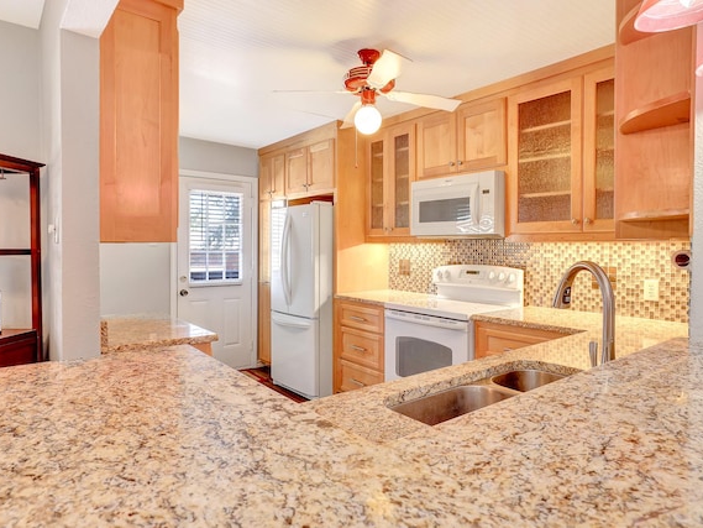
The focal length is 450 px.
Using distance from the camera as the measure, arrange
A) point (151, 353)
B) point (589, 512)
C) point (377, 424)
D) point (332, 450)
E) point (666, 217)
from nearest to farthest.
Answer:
point (589, 512) → point (332, 450) → point (377, 424) → point (151, 353) → point (666, 217)

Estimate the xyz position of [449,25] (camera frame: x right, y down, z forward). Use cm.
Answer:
(45, -110, 209)

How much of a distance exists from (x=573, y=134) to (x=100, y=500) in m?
2.68

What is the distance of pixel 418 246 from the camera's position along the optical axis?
3744 mm

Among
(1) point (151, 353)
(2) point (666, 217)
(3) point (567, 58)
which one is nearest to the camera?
(1) point (151, 353)

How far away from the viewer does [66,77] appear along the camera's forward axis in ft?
4.72

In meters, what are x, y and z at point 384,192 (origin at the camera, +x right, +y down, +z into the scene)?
(0.27, -0.57, 3.63)

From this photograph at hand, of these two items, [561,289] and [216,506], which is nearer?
[216,506]

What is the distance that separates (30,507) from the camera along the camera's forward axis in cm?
46

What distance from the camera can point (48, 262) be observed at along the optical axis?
6.49ft

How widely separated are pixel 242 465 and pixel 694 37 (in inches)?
62.8

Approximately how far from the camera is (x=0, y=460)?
564mm

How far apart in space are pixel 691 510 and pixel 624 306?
7.78 ft

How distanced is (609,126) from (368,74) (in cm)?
130

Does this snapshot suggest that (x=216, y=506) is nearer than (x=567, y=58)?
Yes

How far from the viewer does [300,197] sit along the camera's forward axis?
13.8ft

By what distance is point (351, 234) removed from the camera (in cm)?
378

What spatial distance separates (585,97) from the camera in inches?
96.0

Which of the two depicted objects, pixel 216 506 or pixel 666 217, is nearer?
pixel 216 506

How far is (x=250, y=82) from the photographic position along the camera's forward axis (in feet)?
9.31

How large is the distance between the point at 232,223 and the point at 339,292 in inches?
61.0

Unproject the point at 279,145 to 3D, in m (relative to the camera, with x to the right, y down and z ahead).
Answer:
(-0.69, -1.14, 4.40)

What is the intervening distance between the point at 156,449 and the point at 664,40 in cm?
184
